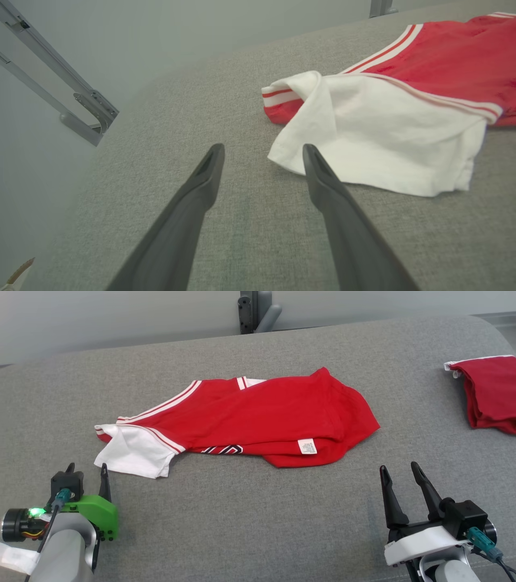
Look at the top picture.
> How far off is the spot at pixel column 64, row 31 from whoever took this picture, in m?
It's about 0.565 m away.
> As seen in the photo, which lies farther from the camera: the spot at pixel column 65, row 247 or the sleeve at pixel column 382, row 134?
The spot at pixel column 65, row 247, I'd say.
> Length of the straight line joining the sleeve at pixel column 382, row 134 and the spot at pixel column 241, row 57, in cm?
Somewhere around 23.6 cm.
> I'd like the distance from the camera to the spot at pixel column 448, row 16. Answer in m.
Roughly 0.234 m.
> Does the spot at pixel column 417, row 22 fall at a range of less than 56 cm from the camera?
yes
